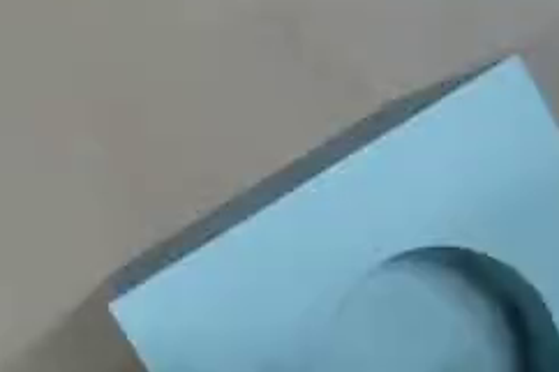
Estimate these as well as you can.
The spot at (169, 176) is 0.0 centimetres above the table.
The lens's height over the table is 23.6 centimetres.
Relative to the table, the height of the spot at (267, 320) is 7.8 centimetres.
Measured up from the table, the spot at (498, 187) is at 7.9 centimetres.
